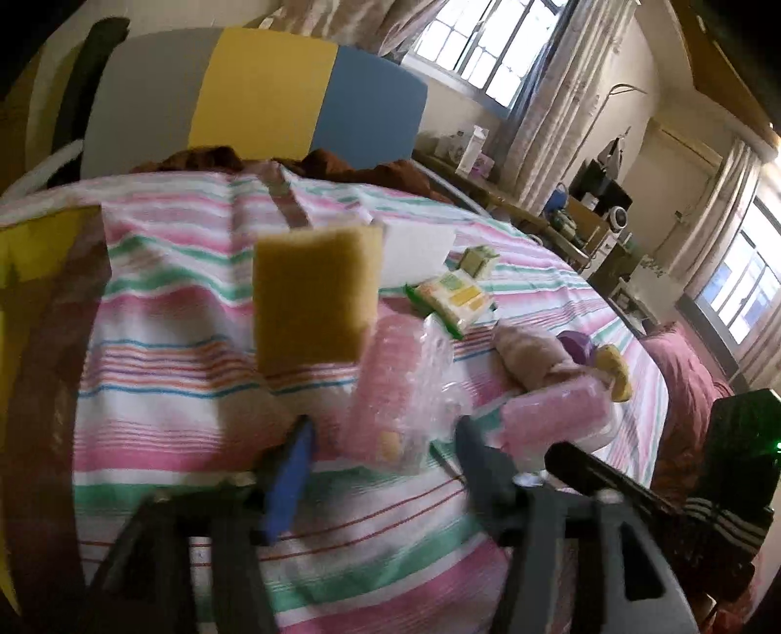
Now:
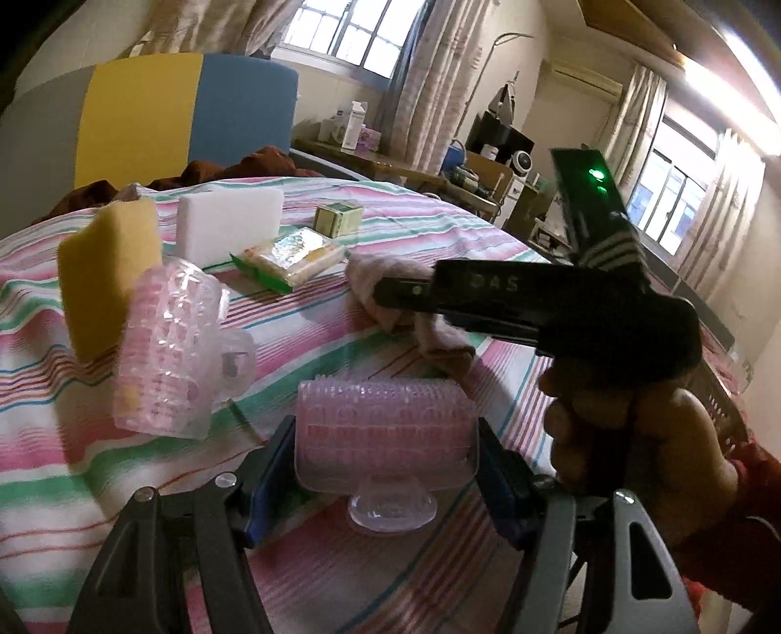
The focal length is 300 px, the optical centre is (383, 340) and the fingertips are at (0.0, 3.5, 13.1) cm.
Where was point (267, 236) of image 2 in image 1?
[435, 272]
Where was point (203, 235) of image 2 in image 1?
[390, 261]
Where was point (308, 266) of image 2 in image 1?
[471, 314]
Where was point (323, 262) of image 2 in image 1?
[480, 311]
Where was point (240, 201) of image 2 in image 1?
[426, 235]
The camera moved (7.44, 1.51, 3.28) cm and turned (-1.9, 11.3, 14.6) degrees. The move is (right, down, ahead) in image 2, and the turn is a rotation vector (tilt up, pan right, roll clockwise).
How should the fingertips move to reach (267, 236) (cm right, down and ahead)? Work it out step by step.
In image 1: (435, 272)
Lens distortion: too large to triangulate
Estimated depth ≈ 23.3 cm
Right of the camera ≈ -9.9 cm
Down from the camera ≈ -9.0 cm
From the fingertips = (right, down, depth) - fingertips = (-9.9, -9.0, 23.3) - (0.0, 3.5, 13.1) = (-9.9, -12.5, 10.2) cm
Between the fingers? no
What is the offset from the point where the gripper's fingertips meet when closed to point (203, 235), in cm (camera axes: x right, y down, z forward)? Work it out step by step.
In image 1: (390, 261)
Lens distortion: too large to triangulate
Estimated depth ≈ 17.6 cm
Right of the camera ≈ -12.8 cm
Down from the camera ≈ -7.5 cm
From the fingertips = (right, down, depth) - fingertips = (-12.8, -7.5, 17.6) - (0.0, 3.5, 13.1) = (-12.8, -11.0, 4.5) cm
Between the fingers? no
